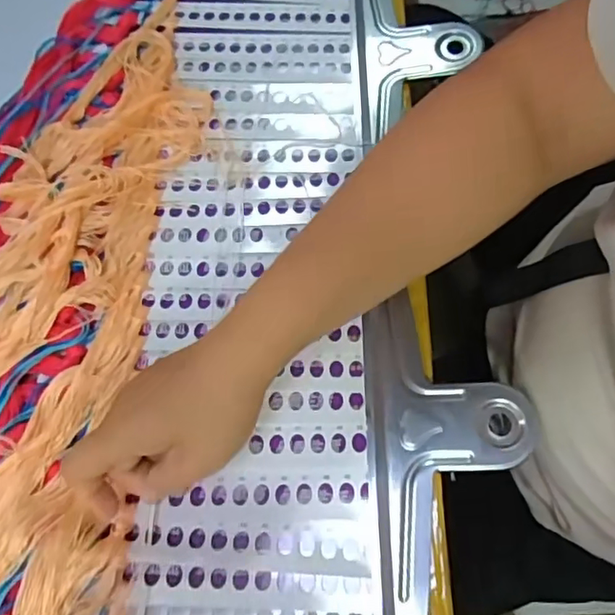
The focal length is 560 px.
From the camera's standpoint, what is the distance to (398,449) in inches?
14.43

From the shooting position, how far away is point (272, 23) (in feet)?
1.564

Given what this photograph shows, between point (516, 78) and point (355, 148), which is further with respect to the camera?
point (355, 148)

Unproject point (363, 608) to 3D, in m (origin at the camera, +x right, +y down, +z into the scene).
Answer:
(0.034, 0.179, 0.348)

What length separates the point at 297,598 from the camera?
35.2cm

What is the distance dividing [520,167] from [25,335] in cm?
33.6

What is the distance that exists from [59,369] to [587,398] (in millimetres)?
343

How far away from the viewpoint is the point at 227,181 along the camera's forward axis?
17.06 inches

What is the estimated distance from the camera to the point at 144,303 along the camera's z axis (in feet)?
1.346

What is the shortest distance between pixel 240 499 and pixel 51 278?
0.197 m

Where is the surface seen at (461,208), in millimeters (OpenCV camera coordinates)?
(90, -58, 317)

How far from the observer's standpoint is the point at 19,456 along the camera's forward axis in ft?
1.201

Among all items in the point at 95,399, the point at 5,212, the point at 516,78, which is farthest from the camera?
the point at 5,212

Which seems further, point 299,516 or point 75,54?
point 75,54

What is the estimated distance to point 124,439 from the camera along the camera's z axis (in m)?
0.312

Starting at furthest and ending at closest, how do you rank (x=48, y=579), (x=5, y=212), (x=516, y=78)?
(x=5, y=212) > (x=48, y=579) > (x=516, y=78)

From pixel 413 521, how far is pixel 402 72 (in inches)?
13.21

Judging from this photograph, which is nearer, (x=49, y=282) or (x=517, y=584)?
(x=49, y=282)

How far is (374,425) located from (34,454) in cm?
21.6

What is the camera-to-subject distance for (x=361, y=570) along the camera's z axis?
353mm

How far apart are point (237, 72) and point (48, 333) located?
256mm

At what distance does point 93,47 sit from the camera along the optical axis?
472mm

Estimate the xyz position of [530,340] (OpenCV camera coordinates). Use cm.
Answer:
(15.3, 2.2, 37.9)
